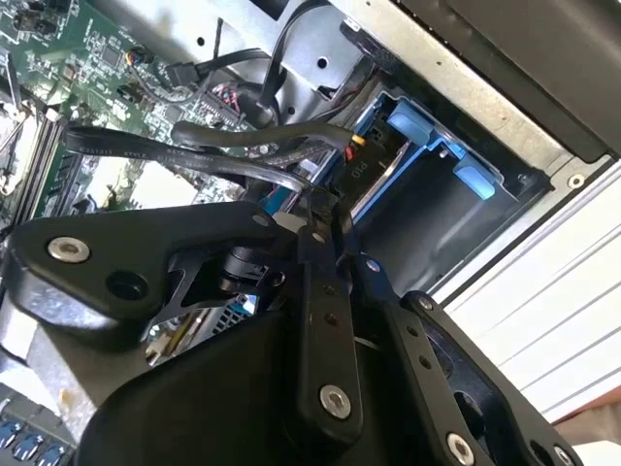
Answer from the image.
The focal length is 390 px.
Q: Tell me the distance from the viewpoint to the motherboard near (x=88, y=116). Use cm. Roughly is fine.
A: Approximately 30 cm.
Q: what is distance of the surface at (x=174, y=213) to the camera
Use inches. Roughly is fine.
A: Approximately 4 in.
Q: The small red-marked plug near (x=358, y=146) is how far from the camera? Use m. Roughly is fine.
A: Approximately 0.14 m.
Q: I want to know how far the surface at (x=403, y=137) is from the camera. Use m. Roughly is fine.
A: Approximately 0.15 m.
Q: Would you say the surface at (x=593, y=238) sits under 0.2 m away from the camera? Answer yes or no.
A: No.
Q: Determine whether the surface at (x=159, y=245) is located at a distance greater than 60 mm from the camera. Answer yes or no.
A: Yes.
